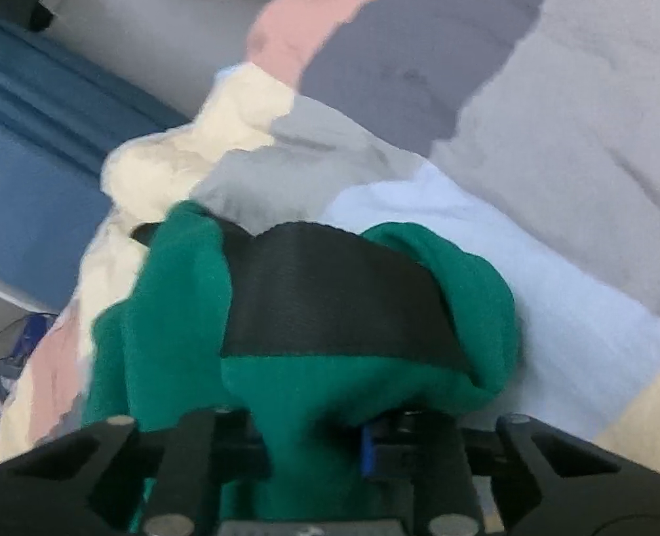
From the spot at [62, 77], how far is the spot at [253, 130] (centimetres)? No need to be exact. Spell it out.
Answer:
one hundred seventy-seven centimetres
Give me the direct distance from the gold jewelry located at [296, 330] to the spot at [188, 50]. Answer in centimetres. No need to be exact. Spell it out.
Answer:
not visible
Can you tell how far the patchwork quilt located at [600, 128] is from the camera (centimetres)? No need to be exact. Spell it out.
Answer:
eighteen centimetres
